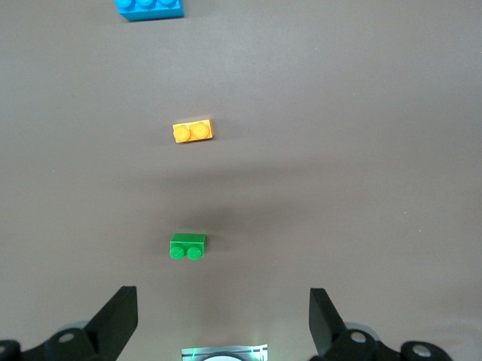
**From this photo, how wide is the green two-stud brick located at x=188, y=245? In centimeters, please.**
6.5 cm

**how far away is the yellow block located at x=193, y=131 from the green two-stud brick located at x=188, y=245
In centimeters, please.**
20.8 cm

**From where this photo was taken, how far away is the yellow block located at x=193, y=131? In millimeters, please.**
485 mm

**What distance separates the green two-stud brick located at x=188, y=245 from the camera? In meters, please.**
0.537 m

